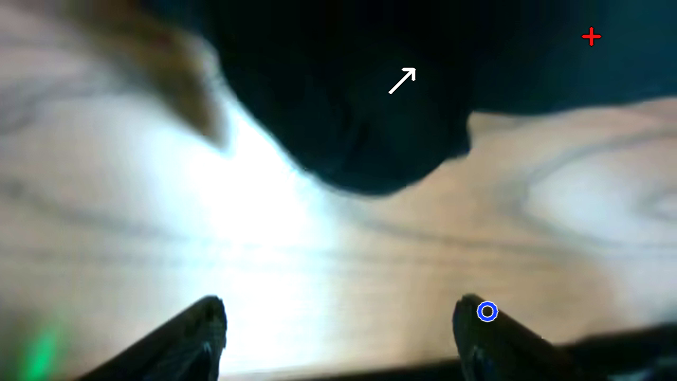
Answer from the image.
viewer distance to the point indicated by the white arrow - 4 inches
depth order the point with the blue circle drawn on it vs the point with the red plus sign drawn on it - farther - the point with the red plus sign drawn on it
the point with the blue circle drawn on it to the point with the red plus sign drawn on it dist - 4 inches
